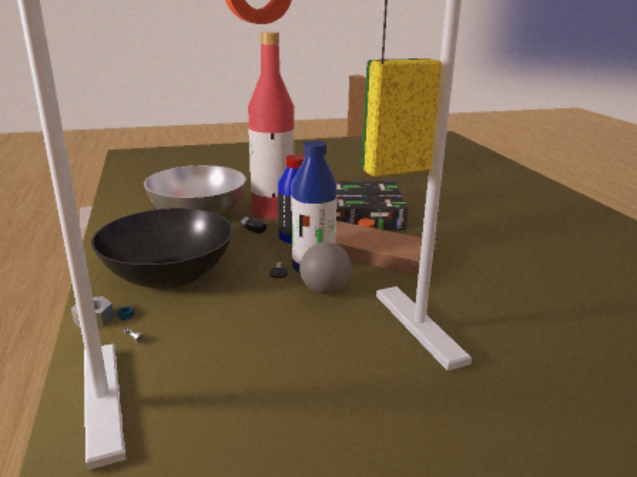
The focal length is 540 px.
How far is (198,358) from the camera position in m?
0.58

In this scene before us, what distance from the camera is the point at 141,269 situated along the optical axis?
65.1 cm

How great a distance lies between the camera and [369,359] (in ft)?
1.92

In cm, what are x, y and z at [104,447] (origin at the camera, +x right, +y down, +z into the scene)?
(-17.8, 17.4, 45.6)

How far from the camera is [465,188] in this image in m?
1.09

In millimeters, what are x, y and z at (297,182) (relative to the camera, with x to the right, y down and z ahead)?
(-28, -74, 711)

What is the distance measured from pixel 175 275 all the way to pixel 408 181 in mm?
607

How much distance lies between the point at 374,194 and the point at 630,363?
479 millimetres

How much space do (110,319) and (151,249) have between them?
164 mm

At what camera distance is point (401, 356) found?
0.59m

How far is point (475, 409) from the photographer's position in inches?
20.42

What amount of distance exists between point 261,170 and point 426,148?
0.41 metres

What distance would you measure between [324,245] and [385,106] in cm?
23.3

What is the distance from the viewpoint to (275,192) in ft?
3.00

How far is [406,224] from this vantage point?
0.90 m

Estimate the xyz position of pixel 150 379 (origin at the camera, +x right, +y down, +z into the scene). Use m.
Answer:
(-0.170, 0.142, 0.552)

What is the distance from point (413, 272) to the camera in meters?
0.76

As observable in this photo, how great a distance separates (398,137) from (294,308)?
26.3 cm
